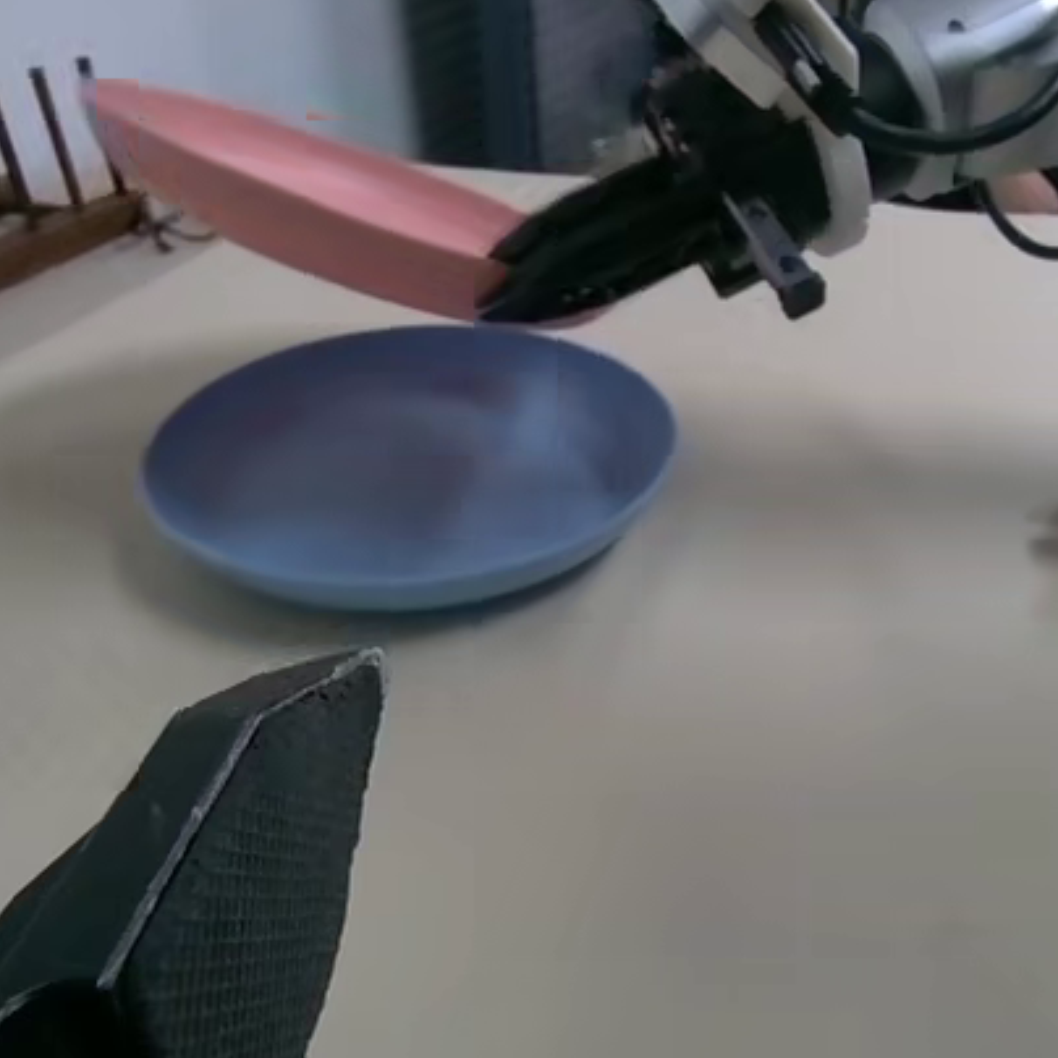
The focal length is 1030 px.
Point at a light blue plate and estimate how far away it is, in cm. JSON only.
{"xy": [464, 449], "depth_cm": 40.2}
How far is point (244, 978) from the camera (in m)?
0.070
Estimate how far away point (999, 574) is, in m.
0.345
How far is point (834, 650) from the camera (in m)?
0.312
